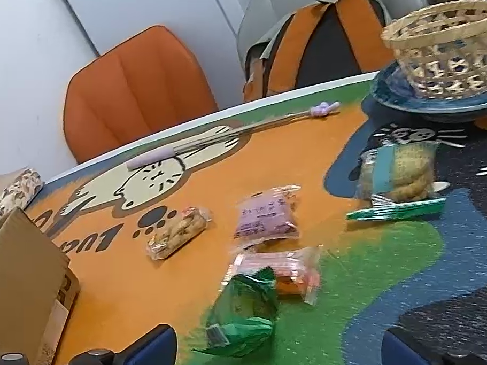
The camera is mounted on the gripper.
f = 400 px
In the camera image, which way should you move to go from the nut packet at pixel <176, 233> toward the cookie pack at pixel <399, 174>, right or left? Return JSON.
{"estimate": "right"}
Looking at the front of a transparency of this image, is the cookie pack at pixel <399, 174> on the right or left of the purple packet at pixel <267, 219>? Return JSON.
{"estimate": "right"}
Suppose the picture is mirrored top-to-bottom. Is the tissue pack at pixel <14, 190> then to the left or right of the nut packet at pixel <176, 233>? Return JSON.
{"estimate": "left"}
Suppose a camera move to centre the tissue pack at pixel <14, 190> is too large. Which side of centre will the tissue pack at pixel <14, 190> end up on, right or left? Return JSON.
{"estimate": "right"}
